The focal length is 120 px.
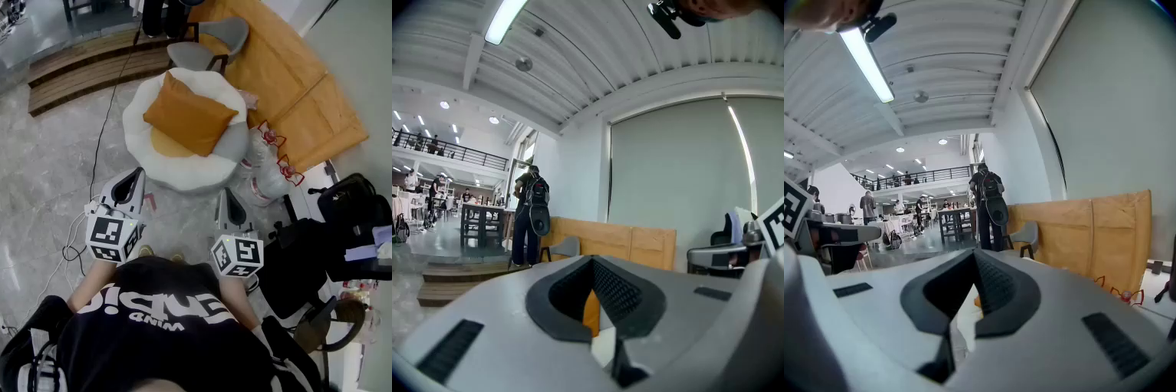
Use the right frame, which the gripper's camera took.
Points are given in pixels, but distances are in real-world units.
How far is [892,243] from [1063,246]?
10.208ft

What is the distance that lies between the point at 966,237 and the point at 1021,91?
3.076 meters

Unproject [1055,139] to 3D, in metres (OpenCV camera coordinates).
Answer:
(0.879, -0.641, 1.132)

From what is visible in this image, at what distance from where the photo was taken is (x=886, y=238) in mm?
2130

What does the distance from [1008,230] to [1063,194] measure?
126.3cm

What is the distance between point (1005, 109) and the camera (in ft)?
5.351

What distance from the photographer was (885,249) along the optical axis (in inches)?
83.02

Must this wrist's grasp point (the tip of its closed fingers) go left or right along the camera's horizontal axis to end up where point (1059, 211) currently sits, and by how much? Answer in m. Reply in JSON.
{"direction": "right", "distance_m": 0.754}

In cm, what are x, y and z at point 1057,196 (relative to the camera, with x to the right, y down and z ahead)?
(81.5, 0.7, 110.9)

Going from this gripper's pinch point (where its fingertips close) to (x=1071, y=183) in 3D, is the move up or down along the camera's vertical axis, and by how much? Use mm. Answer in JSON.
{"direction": "up", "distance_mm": 177}

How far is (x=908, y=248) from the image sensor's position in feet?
7.362

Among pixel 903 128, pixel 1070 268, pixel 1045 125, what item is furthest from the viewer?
pixel 903 128

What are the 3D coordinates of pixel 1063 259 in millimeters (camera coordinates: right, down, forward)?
(801, 612, 905)

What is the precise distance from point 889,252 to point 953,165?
168.87 inches

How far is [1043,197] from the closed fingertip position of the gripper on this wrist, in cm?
132.7

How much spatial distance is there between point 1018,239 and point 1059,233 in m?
0.584

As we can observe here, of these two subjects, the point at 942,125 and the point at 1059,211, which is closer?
the point at 1059,211

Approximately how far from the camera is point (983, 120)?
7.182 ft

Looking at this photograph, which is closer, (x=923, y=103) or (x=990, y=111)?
(x=923, y=103)

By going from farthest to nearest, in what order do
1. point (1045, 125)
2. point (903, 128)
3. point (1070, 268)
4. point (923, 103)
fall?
point (903, 128)
point (923, 103)
point (1045, 125)
point (1070, 268)

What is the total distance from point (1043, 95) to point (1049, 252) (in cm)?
182.6

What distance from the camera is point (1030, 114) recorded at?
116.4 cm

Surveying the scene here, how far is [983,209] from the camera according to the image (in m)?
1.891

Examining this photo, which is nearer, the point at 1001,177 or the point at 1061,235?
the point at 1061,235

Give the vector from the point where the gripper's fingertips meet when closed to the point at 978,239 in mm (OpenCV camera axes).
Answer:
(-4, 859, 2193)

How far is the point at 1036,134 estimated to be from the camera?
1.143 meters

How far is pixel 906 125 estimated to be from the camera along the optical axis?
186.5 centimetres
